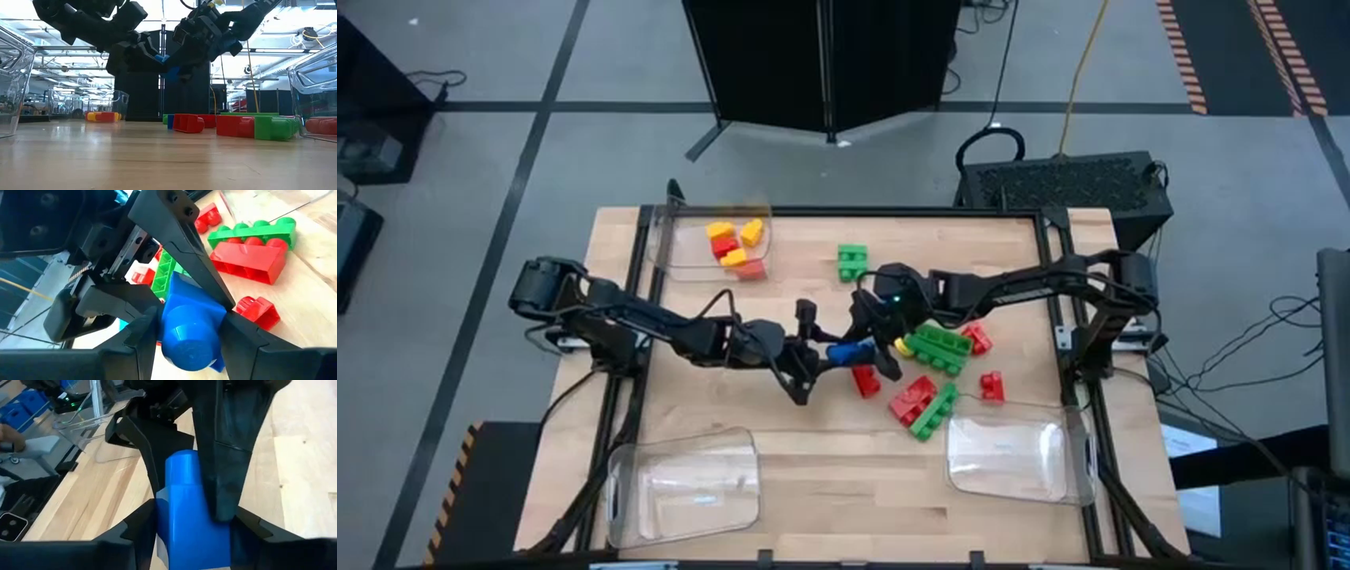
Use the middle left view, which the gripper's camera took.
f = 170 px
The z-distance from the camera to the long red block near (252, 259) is 0.224 m.
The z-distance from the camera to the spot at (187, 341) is 0.071 m.
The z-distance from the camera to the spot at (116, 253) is 0.129 m.
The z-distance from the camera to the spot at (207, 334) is 0.073 m.
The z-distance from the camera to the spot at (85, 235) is 0.111 m.
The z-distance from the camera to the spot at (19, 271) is 3.846 m.
